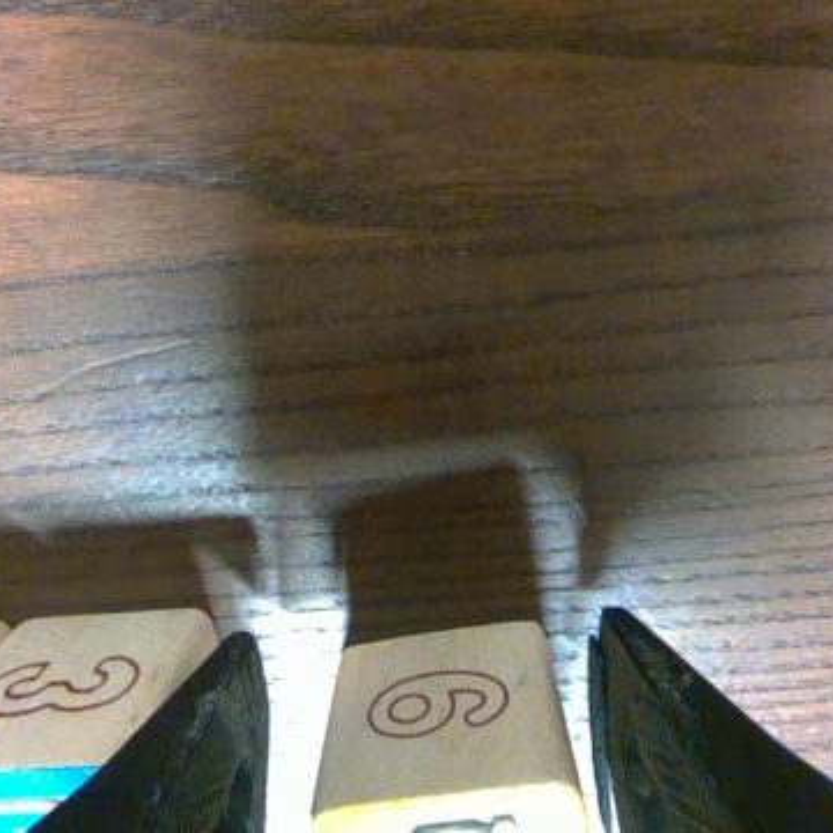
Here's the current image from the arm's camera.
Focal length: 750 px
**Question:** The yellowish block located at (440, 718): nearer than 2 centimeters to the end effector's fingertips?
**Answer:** yes

